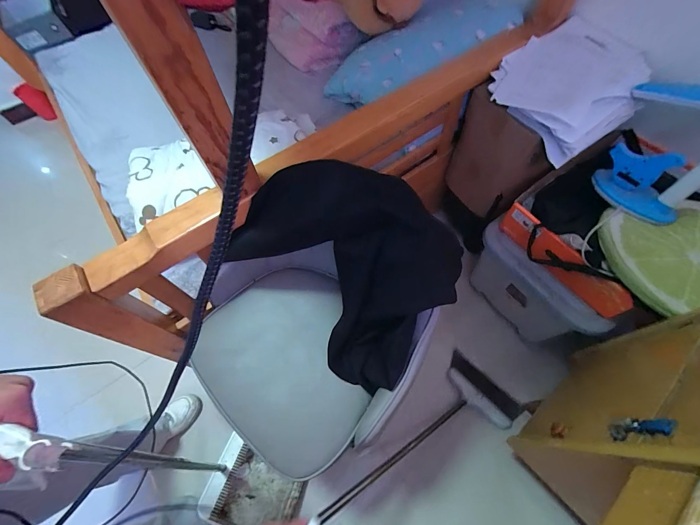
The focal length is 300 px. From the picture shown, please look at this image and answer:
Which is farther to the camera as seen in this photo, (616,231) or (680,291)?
(616,231)

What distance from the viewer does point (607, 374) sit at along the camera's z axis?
69.0 centimetres

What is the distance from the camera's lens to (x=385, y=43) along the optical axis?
1.042m

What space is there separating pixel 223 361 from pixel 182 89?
0.506 meters

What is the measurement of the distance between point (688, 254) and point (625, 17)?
29.16 inches

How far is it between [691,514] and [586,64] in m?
0.954

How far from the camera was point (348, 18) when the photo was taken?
3.838ft

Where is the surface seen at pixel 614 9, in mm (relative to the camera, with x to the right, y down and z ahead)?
(774, -742, 885)

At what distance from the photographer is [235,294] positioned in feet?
2.343

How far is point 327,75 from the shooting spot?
1.340 metres

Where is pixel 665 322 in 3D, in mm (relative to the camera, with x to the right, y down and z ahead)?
(642, 123, 615)

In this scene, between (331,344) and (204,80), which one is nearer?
(204,80)

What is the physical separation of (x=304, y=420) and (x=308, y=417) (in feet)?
0.035

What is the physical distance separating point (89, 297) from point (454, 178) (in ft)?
3.516

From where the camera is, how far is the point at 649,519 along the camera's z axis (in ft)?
1.144

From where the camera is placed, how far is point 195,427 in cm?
99.4

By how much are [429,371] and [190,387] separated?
81.9cm

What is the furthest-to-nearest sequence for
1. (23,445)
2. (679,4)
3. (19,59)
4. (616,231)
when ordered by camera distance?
(19,59), (679,4), (616,231), (23,445)

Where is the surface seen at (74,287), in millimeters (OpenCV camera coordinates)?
(-468, 42, 513)

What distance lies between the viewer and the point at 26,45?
1.517m

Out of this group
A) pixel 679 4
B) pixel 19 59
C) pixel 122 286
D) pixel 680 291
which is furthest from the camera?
pixel 19 59

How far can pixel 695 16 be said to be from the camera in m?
0.868
